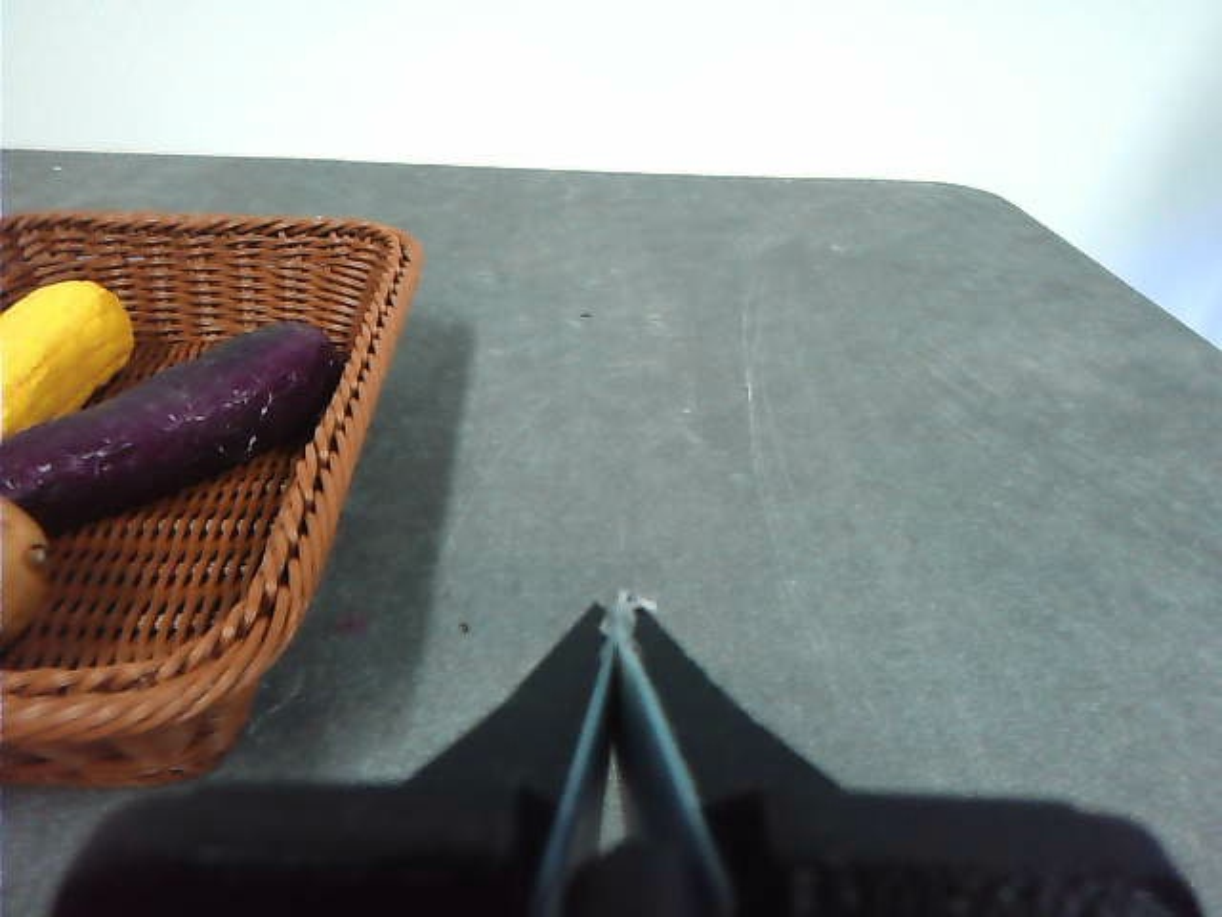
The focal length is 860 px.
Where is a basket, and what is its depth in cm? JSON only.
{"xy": [287, 516], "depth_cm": 22.5}
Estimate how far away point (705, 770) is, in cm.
8.2
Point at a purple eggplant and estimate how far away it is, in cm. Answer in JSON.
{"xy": [170, 421], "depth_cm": 29.0}
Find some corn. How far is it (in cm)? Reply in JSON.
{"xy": [58, 348], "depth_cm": 32.3}
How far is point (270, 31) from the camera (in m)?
0.63
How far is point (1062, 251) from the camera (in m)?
0.63
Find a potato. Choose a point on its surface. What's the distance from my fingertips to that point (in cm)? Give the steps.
Where the fingertips would meet: at (625, 622), depth ≈ 13.4 cm
Potato: at (18, 564), depth ≈ 21.8 cm
Ahead = object depth - fingertip depth = 21.8 - 13.4 = 8.4 cm
Right of the fingertips ≈ -15.3 cm
Down from the fingertips ≈ 0.2 cm
Distance = √(ahead² + right² + down²) = √(8.4² + (-15.3)² + 0.2²) = 17.5 cm
